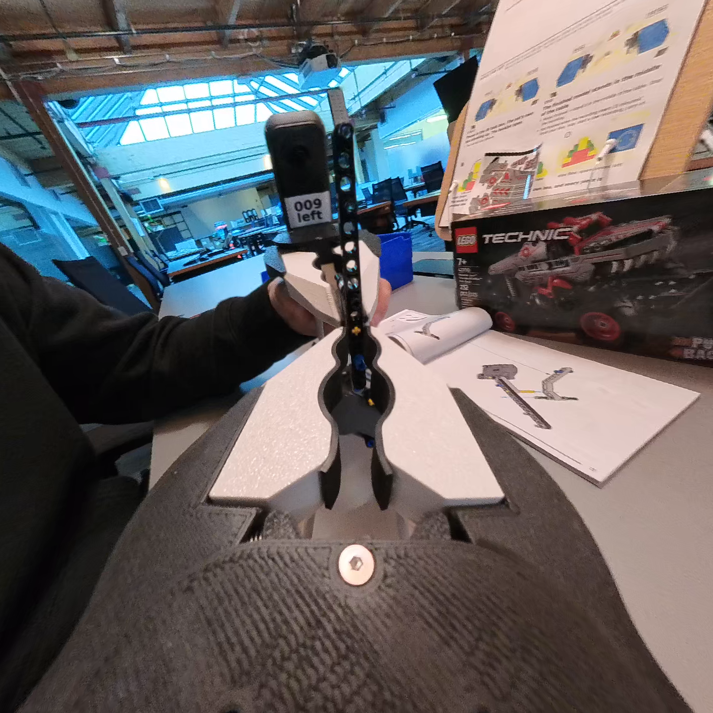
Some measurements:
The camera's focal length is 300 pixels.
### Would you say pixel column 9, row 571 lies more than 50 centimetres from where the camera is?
no

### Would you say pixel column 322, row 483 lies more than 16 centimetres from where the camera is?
no

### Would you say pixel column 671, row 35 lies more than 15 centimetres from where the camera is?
yes

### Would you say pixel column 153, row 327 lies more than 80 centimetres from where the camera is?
no

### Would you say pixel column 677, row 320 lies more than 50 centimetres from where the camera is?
no

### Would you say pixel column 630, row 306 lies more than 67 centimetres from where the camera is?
no

